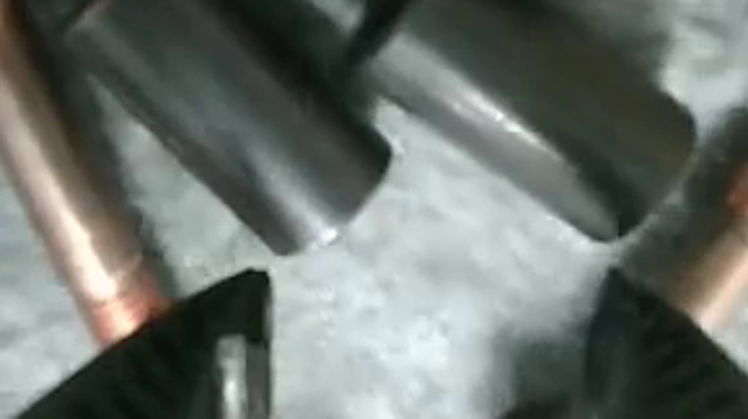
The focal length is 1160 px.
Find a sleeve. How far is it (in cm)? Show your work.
Pixel: (226, 96)
Edge pixels: (173, 157), (278, 46)
Span in pixels = √((278 - 173)² + (157 - 46)²) = 153 px
Actual span ≈ 1.6 cm
Depth = focal length · actual span / span in pixels = 1160 · 1.6 / 153 = 12.1 cm
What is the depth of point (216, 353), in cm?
11.0
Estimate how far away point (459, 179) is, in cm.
13.5
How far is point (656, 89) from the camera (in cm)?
12.3
